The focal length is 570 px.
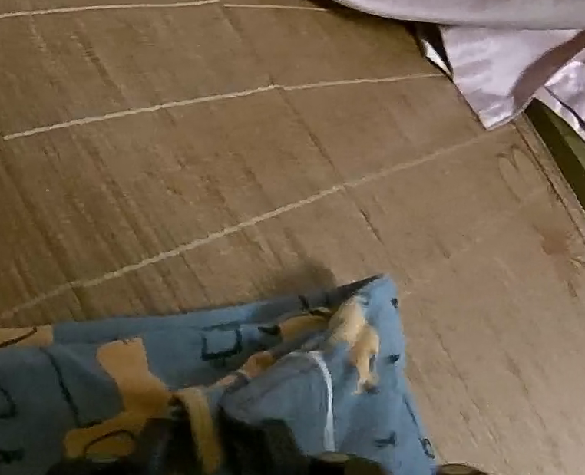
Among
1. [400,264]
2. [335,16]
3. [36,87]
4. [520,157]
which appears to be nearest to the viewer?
[36,87]

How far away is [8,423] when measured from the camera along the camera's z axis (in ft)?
0.451

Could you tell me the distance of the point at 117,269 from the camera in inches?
7.78

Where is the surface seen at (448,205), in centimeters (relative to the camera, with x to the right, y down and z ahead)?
(10.4, -2.3, 37.6)

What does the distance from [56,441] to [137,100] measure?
0.520 ft

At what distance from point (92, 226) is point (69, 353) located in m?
0.057

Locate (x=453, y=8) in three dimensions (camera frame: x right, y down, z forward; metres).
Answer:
(0.120, -0.167, 0.385)

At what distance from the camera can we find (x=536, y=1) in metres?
0.361

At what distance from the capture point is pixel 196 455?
0.152m

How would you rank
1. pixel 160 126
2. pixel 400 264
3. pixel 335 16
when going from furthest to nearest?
1. pixel 335 16
2. pixel 400 264
3. pixel 160 126

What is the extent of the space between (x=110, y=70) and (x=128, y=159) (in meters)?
0.051

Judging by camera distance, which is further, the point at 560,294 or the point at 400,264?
the point at 560,294

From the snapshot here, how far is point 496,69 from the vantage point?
1.576 ft

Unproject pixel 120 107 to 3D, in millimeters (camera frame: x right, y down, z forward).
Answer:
(-74, -58, 240)

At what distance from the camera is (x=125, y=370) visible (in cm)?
16.6

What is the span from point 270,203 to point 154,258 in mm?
75

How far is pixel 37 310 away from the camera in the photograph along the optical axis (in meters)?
0.168

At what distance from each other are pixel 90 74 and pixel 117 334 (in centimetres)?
12.6

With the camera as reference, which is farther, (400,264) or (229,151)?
(400,264)

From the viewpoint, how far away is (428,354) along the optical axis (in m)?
0.292

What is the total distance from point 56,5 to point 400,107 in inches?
9.40

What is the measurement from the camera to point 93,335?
0.169m

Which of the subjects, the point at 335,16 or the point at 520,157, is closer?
the point at 335,16
